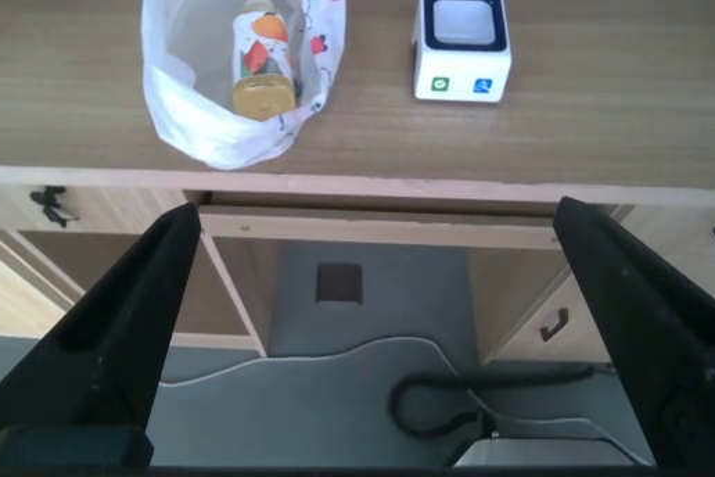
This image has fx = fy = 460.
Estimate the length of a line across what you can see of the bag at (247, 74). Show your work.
Real size ~ 18.3 cm
Edge pixels: (143, 74), (336, 74)
Size in the image = 336 - 143 = 193 px
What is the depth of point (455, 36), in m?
0.482
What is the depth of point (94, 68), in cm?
54.9
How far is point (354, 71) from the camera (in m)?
0.542
